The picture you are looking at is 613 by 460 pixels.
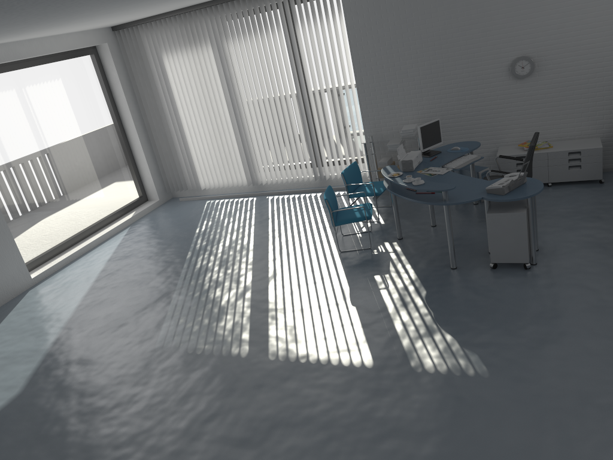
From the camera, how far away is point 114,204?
944 centimetres

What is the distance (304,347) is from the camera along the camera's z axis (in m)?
4.76

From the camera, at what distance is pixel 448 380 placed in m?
3.98

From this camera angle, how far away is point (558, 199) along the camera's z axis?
653 cm

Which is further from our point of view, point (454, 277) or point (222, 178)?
point (222, 178)

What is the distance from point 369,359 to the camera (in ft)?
14.5

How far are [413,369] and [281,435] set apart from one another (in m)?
1.14

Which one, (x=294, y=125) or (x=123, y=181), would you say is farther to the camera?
(x=123, y=181)

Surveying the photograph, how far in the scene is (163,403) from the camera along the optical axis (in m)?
4.43

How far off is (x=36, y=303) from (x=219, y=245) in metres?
2.48

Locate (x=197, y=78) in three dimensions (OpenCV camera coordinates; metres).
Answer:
(-1.83, -2.55, 8.96)

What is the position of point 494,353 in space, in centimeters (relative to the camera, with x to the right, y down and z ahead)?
(146, 96, 414)

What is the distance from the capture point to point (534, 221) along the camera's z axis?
5.35 metres

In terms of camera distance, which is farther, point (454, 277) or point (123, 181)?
point (123, 181)

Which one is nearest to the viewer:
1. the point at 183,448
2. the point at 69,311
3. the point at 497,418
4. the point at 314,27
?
the point at 497,418

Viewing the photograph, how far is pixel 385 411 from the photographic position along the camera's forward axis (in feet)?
12.5

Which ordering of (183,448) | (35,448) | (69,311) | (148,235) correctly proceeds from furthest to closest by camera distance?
(148,235) → (69,311) → (35,448) → (183,448)

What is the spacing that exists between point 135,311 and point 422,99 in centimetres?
479

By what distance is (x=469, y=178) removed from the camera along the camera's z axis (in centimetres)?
565

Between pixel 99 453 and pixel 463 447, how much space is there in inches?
105

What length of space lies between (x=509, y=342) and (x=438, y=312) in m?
0.74

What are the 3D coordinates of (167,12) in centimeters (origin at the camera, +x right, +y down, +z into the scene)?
(-223, -350, 854)

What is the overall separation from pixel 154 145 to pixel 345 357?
676 cm
